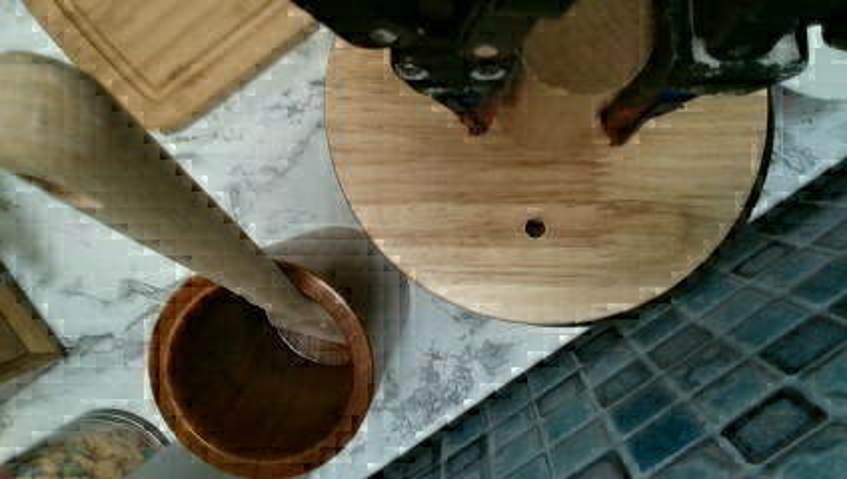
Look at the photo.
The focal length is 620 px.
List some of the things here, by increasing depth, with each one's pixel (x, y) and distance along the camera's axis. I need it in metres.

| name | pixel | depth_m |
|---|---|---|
| wooden pestle | [60, 132] | 0.080 |
| rectangular wooden cutting board | [166, 62] | 0.364 |
| glass jar | [100, 444] | 0.366 |
| wooden box | [26, 346] | 0.385 |

